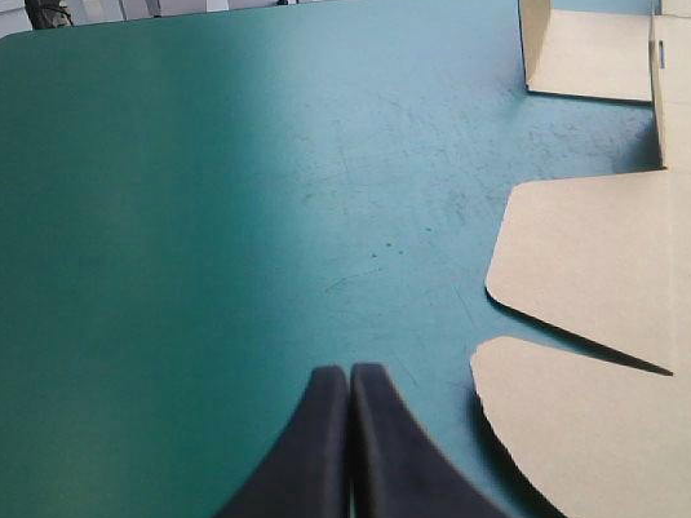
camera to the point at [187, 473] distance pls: 11.7 inches
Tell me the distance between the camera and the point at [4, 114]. 22.1 inches
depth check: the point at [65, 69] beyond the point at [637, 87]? yep
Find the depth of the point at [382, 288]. 14.9 inches
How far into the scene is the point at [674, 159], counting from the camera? 17.9 inches
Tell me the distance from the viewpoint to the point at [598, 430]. 11.8 inches
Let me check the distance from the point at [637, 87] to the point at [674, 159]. 4.1 inches
